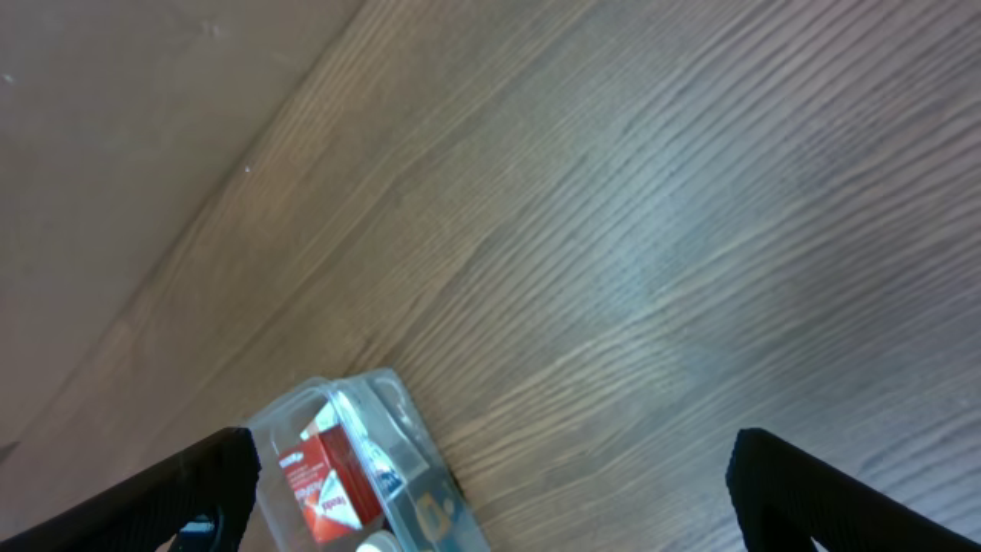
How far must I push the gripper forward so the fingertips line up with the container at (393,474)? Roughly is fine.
25 cm
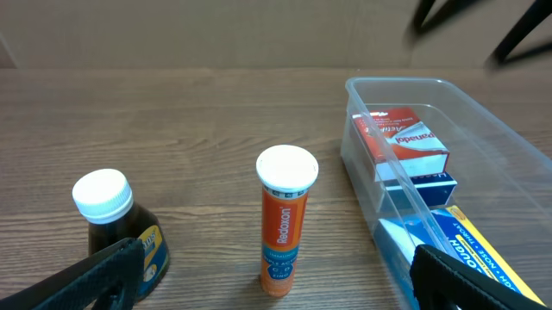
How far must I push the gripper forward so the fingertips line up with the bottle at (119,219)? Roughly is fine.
7 cm
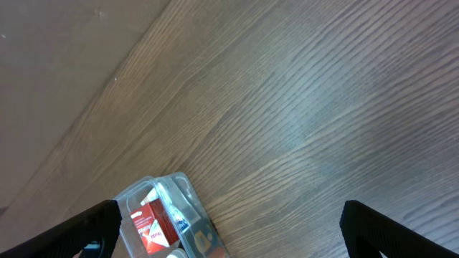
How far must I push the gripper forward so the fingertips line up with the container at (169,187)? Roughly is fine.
29 cm
